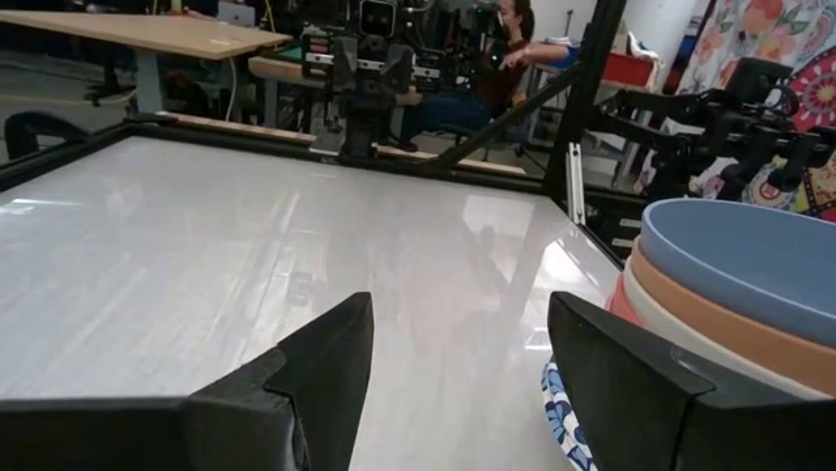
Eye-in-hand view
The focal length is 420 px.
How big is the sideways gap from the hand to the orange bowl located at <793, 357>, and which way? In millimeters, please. 151 millimeters right to line up with the orange bowl located at <793, 357>.
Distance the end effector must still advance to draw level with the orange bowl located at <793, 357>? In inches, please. Estimated 2.3 inches.
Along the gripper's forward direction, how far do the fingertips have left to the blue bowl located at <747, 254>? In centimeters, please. 16.8 centimeters.
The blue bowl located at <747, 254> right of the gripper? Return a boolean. true
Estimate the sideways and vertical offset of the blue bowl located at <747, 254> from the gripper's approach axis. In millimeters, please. To center the blue bowl located at <747, 254> on the tool axis, the gripper moves 211 millimeters right and 51 millimeters down.
